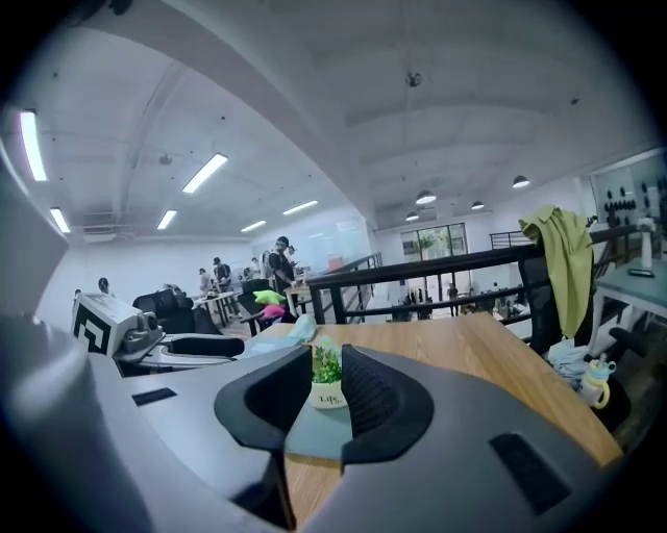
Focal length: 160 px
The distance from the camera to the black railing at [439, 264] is 680 mm.
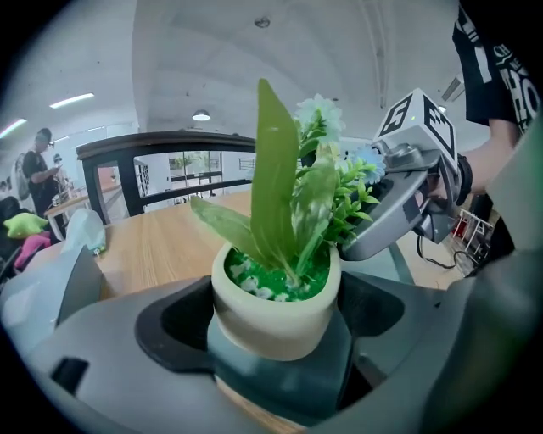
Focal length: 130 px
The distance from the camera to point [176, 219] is 289 mm.
